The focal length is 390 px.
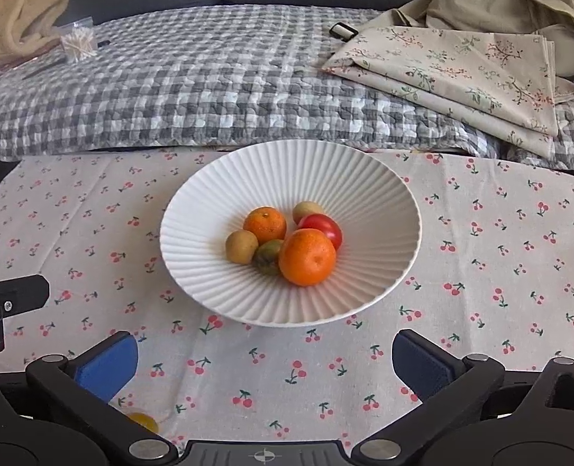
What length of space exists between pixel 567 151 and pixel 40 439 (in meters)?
0.531

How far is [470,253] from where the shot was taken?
32.9cm

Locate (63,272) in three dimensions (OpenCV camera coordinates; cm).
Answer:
(-22.1, 3.9, 34.5)

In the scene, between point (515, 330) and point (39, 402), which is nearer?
point (39, 402)

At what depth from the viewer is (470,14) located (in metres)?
0.550

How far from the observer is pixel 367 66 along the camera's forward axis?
1.445ft

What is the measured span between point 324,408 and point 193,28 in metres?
0.709

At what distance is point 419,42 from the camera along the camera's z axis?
1.750ft

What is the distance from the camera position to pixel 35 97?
1.710ft

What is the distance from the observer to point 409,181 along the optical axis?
1.284ft

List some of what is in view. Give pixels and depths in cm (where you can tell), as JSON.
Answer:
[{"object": "cherry-print cloth", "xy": [503, 271], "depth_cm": 31.2}, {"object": "green-red fruit", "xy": [268, 256], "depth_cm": 30.6}, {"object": "white ribbed bowl", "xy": [212, 202], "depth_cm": 36.0}, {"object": "small yellow fruit", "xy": [145, 421]}, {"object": "red tomato", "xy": [324, 227]}]

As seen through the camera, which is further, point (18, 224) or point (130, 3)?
point (130, 3)

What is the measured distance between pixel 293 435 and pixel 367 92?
0.383 m

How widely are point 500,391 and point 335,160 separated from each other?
32.2cm

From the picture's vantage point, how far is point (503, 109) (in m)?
0.401

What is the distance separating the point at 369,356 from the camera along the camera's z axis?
27.0 centimetres

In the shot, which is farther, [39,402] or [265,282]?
[265,282]

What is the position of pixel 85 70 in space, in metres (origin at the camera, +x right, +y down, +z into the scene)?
(-0.333, -0.276, 0.560)
